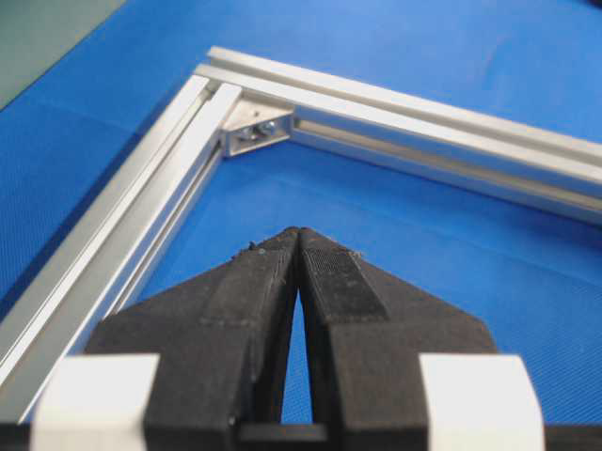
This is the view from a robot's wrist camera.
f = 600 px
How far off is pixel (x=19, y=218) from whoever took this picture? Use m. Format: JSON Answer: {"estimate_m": 0.292}
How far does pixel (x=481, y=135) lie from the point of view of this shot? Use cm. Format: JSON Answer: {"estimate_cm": 31.2}
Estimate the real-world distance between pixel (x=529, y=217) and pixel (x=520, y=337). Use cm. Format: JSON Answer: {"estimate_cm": 7.5}
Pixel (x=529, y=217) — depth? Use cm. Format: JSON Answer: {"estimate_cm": 31.0}
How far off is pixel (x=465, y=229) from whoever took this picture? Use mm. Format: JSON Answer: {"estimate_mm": 302}
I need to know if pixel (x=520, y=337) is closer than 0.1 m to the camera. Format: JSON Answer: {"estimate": false}
